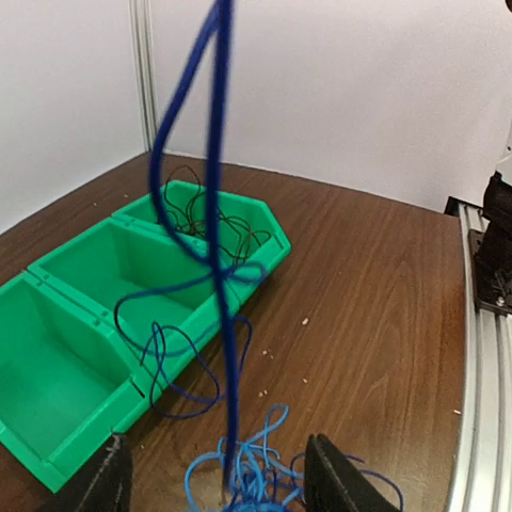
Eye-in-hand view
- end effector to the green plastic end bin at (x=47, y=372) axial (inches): 7.2
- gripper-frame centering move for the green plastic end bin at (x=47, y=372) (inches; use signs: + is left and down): +6.6, +5.6
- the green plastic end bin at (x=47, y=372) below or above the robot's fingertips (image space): above
